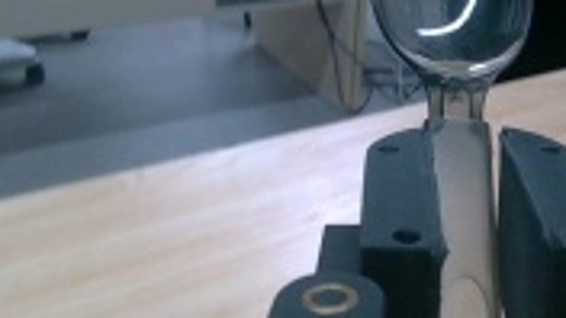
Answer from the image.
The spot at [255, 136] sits 176 cm from the camera.
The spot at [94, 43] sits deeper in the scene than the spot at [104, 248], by 178 cm.
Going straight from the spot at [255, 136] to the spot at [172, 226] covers 130 cm.
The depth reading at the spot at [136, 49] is 219 cm.
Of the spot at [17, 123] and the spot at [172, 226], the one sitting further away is the spot at [17, 123].
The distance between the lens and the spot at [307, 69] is 199 cm.
